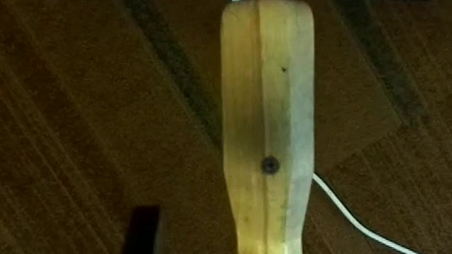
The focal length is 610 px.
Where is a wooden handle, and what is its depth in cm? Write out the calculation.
Location: (266, 140)
Edges: (223, 166), (313, 166)
Span in the image = 313 − 223 = 90 px
Physical span ≈ 3.5 cm
Distance = focal length × physical span ÷ span in the image = 610 × 3.5 ÷ 90 = 23.7 cm
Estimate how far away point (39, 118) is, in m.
1.061
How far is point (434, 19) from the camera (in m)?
1.112
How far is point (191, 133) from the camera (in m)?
1.090
